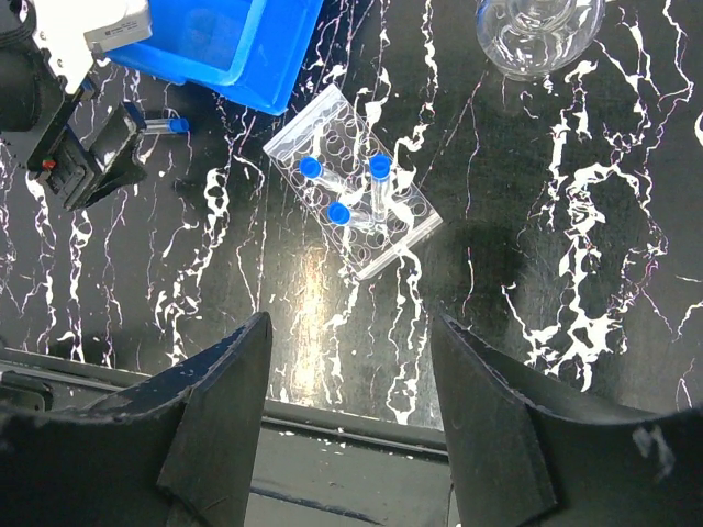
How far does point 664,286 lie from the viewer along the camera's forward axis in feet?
0.987

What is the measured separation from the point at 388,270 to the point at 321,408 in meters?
0.133

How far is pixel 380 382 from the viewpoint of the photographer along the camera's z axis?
357mm

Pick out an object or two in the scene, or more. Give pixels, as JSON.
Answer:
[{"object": "clear tube rack", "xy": [352, 198]}]

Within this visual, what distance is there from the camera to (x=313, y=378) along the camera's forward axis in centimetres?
37.2

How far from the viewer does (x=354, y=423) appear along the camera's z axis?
0.364m

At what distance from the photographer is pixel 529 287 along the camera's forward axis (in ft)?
1.065

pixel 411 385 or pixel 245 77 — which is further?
pixel 411 385

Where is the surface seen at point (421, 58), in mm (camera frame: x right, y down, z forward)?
(52, -168, 342)

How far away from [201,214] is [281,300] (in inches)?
4.40

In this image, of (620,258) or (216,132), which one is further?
(216,132)

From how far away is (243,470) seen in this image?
10.9 centimetres

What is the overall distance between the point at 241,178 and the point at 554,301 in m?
0.280

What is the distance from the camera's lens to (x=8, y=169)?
45.8cm

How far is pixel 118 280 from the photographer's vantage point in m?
0.424

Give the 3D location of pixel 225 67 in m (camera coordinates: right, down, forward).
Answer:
(-0.117, -0.180, 0.383)

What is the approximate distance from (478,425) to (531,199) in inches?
10.55

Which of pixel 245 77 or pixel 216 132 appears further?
pixel 216 132
